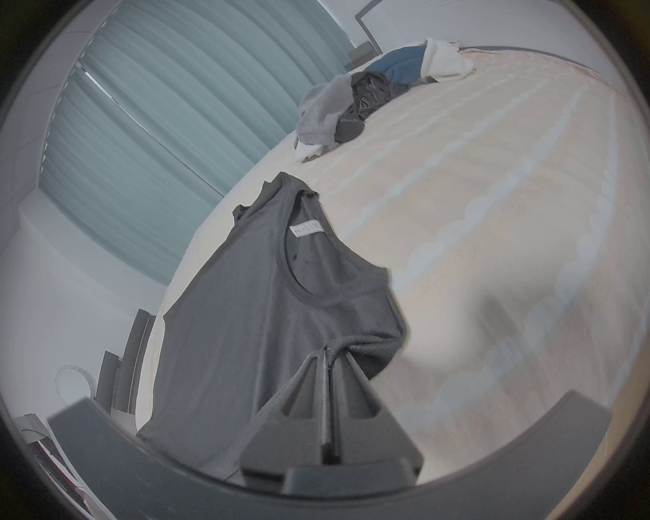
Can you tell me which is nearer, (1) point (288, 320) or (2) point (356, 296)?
(2) point (356, 296)

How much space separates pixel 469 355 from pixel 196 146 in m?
1.843

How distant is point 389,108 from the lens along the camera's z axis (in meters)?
0.296

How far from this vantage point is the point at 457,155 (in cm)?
13.2

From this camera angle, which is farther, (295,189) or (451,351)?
(295,189)

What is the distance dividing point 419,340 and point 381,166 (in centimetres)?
19.3

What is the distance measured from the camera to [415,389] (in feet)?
0.242

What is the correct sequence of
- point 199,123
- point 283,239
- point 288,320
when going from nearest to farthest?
point 288,320 < point 283,239 < point 199,123

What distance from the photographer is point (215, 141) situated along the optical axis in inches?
44.38

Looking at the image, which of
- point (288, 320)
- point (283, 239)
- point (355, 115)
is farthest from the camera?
point (355, 115)

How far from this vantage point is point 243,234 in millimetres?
338

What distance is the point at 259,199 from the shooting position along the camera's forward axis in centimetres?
34.8

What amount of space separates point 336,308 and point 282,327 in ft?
0.178

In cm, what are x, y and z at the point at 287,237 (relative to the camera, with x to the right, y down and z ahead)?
(-4.5, -2.8, 21.1)

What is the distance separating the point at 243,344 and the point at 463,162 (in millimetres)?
287

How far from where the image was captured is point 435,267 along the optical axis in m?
0.102

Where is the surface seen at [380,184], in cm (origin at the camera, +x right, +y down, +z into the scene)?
(6.1, -8.2, 17.7)

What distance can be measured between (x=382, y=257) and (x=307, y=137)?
304 mm

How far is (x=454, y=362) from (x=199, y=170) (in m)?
1.858

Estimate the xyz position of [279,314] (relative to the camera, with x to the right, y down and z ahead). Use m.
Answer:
(-0.041, 0.049, 0.152)

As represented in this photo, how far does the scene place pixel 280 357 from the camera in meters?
0.129

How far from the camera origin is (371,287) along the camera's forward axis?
4.56 inches

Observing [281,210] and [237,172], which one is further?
[237,172]
